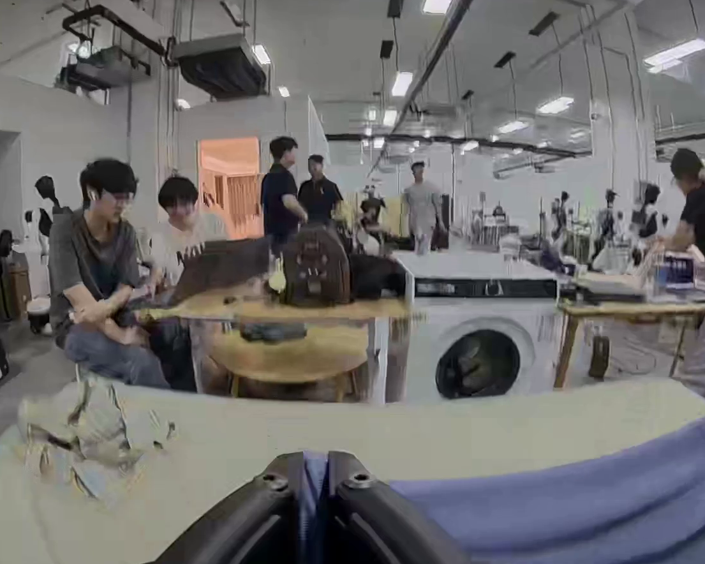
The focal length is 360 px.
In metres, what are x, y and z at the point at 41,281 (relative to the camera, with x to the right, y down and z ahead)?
(-3.764, -0.045, 3.341)

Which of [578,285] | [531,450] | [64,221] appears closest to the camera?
[531,450]

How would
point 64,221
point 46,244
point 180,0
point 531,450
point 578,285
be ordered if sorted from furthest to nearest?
point 180,0 → point 46,244 → point 578,285 → point 64,221 → point 531,450

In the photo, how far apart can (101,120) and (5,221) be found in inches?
89.12

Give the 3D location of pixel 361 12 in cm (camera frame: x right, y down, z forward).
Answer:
(32.6, -523.1, 585.3)

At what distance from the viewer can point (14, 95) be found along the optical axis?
268.2cm

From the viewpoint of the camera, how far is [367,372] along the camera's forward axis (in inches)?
58.95

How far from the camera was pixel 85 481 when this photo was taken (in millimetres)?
447

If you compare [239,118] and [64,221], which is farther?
[239,118]

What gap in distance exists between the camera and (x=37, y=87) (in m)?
3.040

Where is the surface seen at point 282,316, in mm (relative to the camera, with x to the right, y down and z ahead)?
(-228, 114, 1177)

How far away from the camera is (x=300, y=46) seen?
6.771 m

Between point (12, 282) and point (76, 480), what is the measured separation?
163.74 inches

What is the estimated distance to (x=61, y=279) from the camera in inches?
43.06

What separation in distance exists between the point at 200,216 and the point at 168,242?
22.4cm

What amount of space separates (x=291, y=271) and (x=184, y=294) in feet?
1.325

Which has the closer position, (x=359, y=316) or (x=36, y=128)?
(x=359, y=316)

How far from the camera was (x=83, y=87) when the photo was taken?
4.043 meters

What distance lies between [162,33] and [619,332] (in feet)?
19.988

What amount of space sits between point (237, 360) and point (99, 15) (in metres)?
4.324

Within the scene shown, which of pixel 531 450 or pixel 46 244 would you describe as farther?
pixel 46 244

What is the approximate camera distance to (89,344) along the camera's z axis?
116.1cm

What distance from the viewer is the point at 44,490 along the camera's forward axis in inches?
16.67
